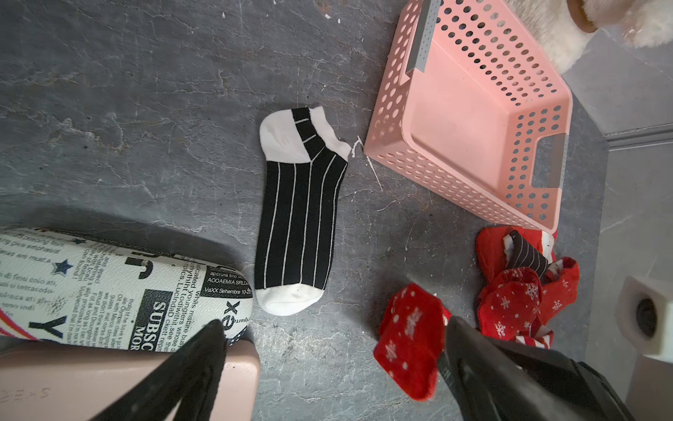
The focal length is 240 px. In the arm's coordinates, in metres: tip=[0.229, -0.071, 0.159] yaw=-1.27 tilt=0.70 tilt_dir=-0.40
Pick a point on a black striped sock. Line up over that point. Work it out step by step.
Black striped sock: pixel (295, 243)
Going straight down, the gripper lands at: (264, 266)
Error right in the picture ~ 0.029 m
Error up in the picture ~ 0.018 m
Picture right, in the arm's axes = (cos(yaw), sin(yaw)) = (cos(-1.27), sin(-1.27)) = (0.296, -0.955)
Picture up, in the arm's axes = (-sin(yaw), cos(yaw)) = (0.955, 0.296)
Move = error right * picture right + error up * picture up = 0.029 * (0.296, -0.955) + 0.018 * (0.955, 0.296) = (0.026, -0.022) m
Target = tip + move = (0.229, -0.071) + (0.026, -0.022) = (0.255, -0.093) m
Length of the move = sqrt(0.026**2 + (-0.022)**2) = 0.034 m
Already lined up (within 0.02 m)? 0.034 >= 0.02, so no
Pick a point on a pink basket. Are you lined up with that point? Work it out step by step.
Pink basket: pixel (470, 121)
Going straight down, the gripper lands at: (264, 266)
Error right in the picture ~ 0.312 m
Error up in the picture ~ 0.176 m
Picture right, in the arm's axes = (cos(yaw), sin(yaw)) = (cos(-1.27), sin(-1.27)) = (0.296, -0.955)
Picture up, in the arm's axes = (-sin(yaw), cos(yaw)) = (0.955, 0.296)
Move = error right * picture right + error up * picture up = 0.312 * (0.296, -0.955) + 0.176 * (0.955, 0.296) = (0.260, -0.246) m
Target = tip + move = (0.229, -0.071) + (0.260, -0.246) = (0.489, -0.317) m
Length of the move = sqrt(0.260**2 + (-0.246)**2) = 0.358 m
Lined up (within 0.02 m)? 0.358 >= 0.02, so no
